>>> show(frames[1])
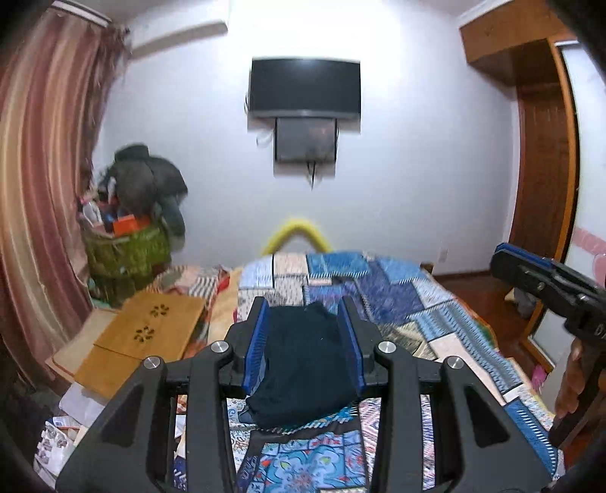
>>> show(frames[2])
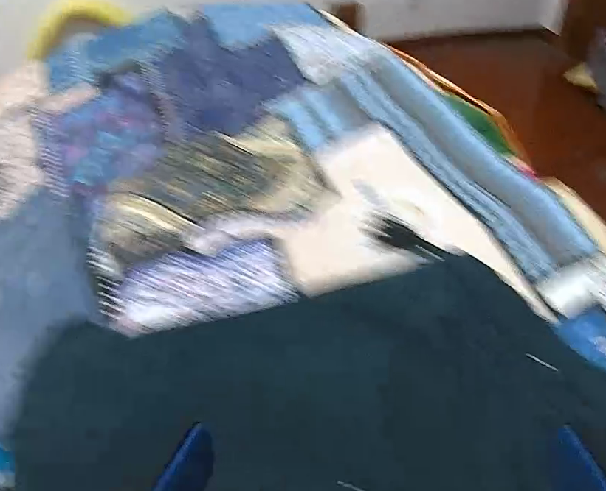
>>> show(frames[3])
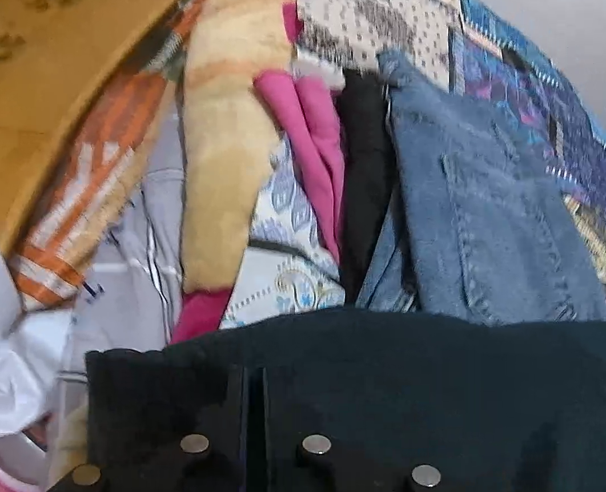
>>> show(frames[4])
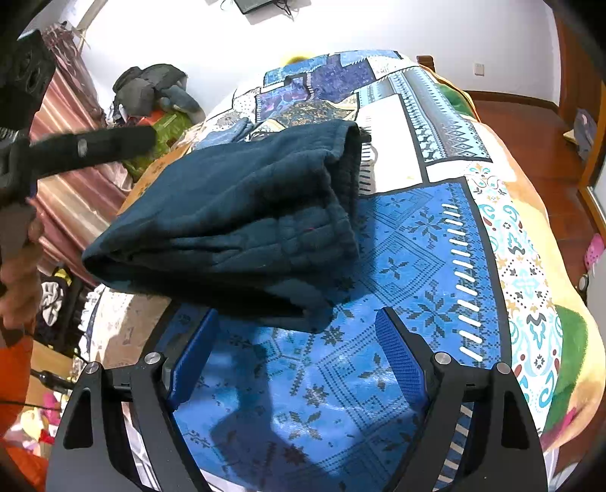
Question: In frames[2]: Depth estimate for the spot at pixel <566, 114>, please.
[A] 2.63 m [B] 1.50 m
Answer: [B]

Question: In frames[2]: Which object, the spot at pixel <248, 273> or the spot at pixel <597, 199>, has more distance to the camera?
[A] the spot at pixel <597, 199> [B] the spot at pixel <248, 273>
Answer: [A]

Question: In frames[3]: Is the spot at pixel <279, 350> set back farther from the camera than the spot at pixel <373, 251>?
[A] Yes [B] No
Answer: [B]

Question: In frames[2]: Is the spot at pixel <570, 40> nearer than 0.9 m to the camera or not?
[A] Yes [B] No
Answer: [B]

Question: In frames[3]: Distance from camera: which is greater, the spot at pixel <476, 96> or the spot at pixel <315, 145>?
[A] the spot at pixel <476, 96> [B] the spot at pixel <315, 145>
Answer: [A]

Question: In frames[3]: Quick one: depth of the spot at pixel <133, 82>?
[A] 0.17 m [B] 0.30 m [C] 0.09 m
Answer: [B]

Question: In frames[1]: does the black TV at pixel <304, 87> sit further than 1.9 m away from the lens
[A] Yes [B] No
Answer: [B]

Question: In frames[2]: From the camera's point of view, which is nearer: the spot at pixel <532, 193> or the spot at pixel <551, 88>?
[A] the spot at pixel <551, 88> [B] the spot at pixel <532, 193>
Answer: [B]

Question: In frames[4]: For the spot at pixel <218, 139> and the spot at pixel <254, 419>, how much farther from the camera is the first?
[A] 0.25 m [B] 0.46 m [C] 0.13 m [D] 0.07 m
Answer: [B]

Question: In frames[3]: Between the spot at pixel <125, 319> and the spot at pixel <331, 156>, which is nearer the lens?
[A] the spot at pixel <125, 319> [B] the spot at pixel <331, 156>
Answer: [A]

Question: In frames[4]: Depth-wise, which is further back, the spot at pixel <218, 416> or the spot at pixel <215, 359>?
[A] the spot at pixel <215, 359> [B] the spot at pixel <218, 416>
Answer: [A]

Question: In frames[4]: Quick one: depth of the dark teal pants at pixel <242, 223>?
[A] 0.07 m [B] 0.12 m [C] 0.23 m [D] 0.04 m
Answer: [B]

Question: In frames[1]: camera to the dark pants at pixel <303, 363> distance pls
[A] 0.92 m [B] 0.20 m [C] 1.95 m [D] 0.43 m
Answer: [D]

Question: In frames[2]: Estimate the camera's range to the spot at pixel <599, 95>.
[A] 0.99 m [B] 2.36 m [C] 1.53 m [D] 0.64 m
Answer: [C]

